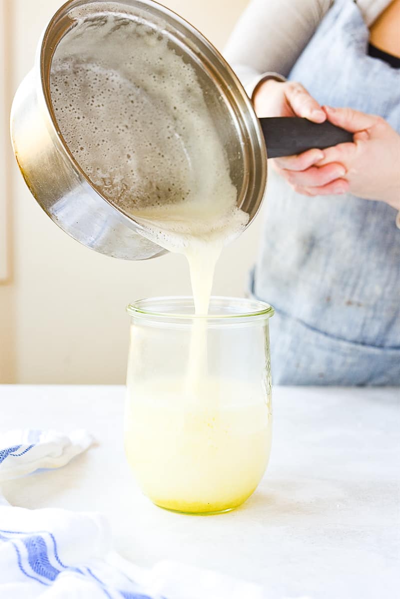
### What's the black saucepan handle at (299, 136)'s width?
approximately 1.1 inches

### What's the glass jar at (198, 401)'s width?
approximately 3.9 inches

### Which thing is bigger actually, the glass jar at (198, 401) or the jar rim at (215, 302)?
the glass jar

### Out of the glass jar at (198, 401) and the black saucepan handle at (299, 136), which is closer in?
the glass jar

